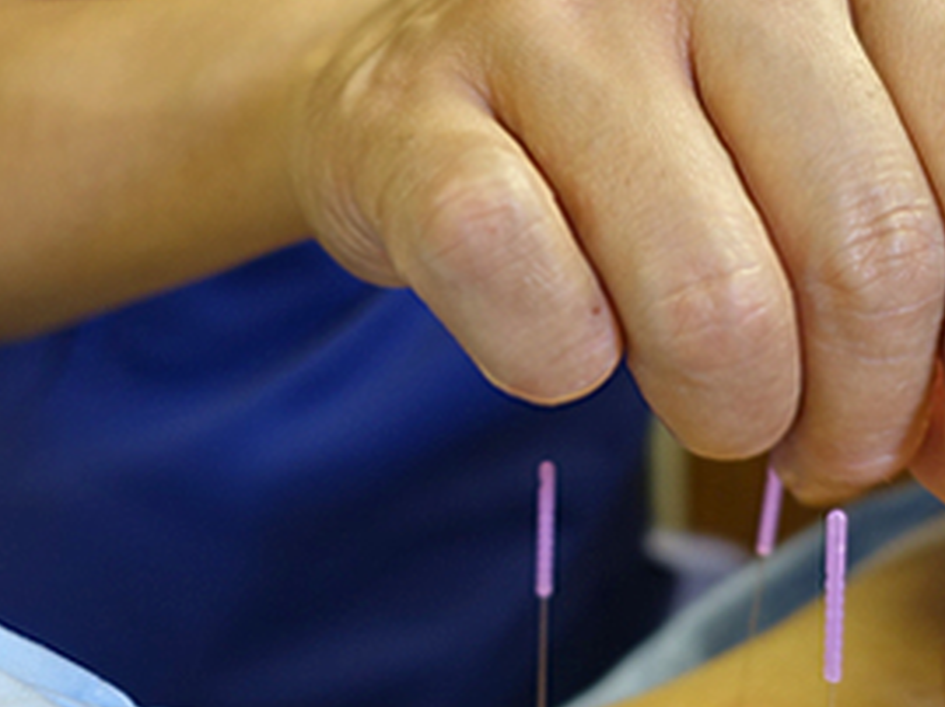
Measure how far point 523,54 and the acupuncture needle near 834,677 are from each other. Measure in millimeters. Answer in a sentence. The direct distance between point 523,54 and the acupuncture needle near 834,677 works out to 89 millimeters.
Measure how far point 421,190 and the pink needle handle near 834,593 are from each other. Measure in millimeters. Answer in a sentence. The direct distance between point 421,190 and the pink needle handle near 834,593 works out to 78 millimeters.
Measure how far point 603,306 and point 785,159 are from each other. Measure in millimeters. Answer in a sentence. The direct distance between point 603,306 and point 785,159 works out to 25 millimeters.
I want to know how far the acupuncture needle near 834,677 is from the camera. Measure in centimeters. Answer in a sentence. The distance between the lens and the acupuncture needle near 834,677 is 22.7 centimeters.
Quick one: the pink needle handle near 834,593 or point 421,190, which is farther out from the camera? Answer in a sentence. Of point 421,190 and the pink needle handle near 834,593, the one sitting further away is the pink needle handle near 834,593.
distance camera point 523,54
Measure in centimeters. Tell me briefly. Point 523,54 sits 19.8 centimeters from the camera.
